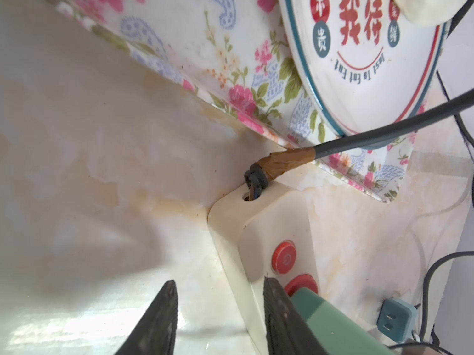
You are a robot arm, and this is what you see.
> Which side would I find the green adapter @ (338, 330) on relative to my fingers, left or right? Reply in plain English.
Hmm, right.
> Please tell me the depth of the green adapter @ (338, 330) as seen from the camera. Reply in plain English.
Looks like 92 mm.
